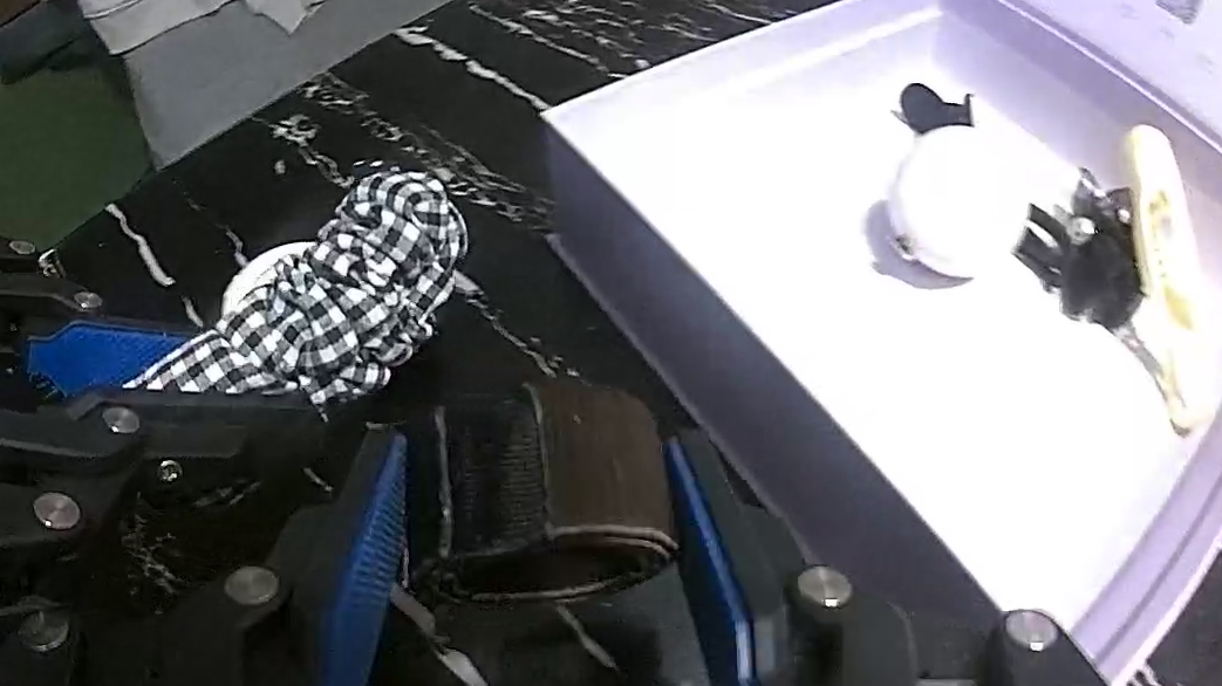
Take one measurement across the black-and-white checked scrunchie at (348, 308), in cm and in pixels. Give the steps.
Physical size: about 3.3 cm
Edge pixels: (276, 272), (379, 387)
Size in pixels = sqrt((379 - 276)^2 + (387 - 272)^2) = 154 px
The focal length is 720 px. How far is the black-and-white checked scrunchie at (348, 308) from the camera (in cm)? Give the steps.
Distance from the camera = focal length * physical size / size in pixels = 720 * 3.3 / 154 = 15.4 cm
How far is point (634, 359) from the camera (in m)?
0.228
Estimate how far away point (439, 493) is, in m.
0.101
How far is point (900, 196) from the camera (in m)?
0.228
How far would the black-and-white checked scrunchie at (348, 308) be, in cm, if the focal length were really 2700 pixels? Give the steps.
Distance from the camera = focal length * physical size / size in pixels = 2700 * 3.3 / 154 = 57.9 cm
